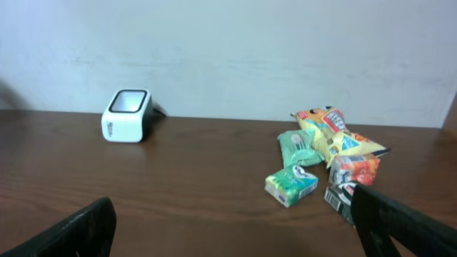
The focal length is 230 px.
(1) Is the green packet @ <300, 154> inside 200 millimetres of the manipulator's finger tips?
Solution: No
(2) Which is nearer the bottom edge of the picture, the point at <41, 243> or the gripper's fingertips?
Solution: The point at <41, 243>
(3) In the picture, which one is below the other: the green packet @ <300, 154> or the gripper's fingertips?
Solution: The gripper's fingertips
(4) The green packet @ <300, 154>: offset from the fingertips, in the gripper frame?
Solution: 136 millimetres right; 153 millimetres down; 299 millimetres forward
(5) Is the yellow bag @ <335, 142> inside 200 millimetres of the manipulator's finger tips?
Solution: No
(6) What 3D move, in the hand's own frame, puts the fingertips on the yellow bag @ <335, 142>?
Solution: 206 millimetres right; 137 millimetres down; 318 millimetres forward
